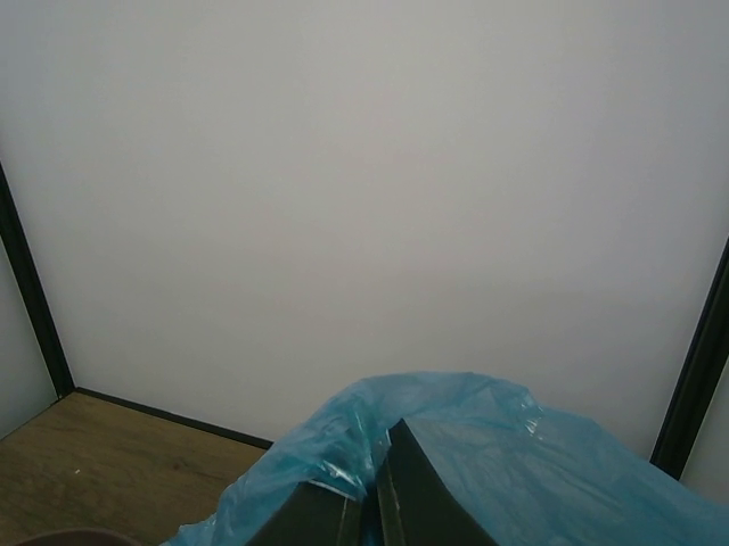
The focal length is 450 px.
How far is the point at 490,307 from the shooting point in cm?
62.4

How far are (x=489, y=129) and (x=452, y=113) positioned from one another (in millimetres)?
48

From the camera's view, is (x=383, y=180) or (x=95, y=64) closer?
(x=383, y=180)

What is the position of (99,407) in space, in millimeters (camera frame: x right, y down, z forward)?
(-575, 295, 963)

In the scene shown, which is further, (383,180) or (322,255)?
(322,255)

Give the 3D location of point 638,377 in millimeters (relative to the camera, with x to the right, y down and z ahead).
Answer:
(371, 140, 591)

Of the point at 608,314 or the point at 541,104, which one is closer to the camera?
the point at 541,104

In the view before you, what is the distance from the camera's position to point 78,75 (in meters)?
0.708

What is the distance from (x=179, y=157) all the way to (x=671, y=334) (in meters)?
0.745

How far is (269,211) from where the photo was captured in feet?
2.245

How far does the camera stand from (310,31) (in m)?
0.560

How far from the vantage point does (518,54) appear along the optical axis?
0.492 m

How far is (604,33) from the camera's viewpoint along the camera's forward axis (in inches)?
18.07

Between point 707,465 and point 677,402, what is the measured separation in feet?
0.254

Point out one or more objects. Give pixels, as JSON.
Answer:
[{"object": "bag", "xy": [513, 478]}]

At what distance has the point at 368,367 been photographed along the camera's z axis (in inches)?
28.99

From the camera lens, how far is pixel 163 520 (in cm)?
71.3

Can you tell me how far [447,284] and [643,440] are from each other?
355mm
